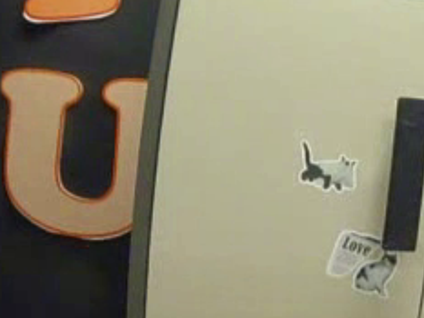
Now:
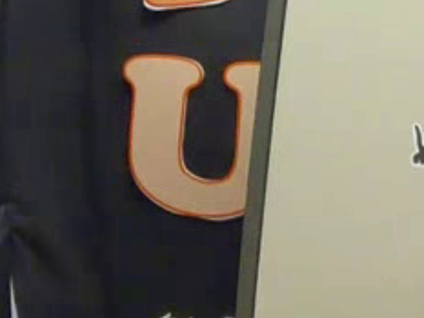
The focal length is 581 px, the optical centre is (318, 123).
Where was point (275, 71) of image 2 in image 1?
[163, 87]
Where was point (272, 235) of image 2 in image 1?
[159, 253]
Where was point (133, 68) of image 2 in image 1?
[11, 82]
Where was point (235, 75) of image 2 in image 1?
[115, 91]
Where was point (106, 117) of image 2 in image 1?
out of view
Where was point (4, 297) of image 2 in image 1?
out of view
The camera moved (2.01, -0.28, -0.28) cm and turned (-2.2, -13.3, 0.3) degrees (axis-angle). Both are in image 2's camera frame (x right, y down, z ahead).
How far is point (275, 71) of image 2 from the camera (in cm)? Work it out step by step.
Match in image 1: (163, 87)
Lens distortion: too large to triangulate
Depth by eye ≈ 53.3 cm
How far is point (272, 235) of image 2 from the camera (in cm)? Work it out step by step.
Match in image 1: (159, 253)
Lens distortion: too large to triangulate
Depth by eye ≈ 53.4 cm
